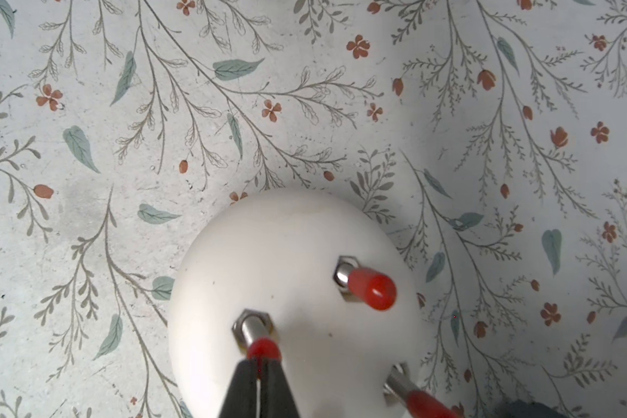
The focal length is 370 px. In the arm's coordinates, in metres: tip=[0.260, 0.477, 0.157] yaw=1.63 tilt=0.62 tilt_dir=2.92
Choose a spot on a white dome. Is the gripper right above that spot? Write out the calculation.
White dome: at (299, 236)
Going straight down, the gripper lands at: (264, 380)
Gap right in the image ≈ 0.023 m
Gap up in the image ≈ 0.034 m
Image right, in the arm's axes = (cos(yaw), sin(yaw)) = (cos(1.63), sin(1.63)) = (-0.059, 0.998)
Image up, in the arm's axes = (-sin(yaw), cos(yaw)) = (-0.998, -0.059)
Move = gap right × image right + gap up × image up = 0.023 × (-0.059, 0.998) + 0.034 × (-0.998, -0.059) = (-0.035, 0.021) m
Target = tip + move = (0.260, 0.477) + (-0.035, 0.021) = (0.225, 0.498) m
Length of the move = √((-0.035)² + 0.021²) = 0.041 m
Lined up (within 0.02 m)? 0.041 ≥ 0.02, so no
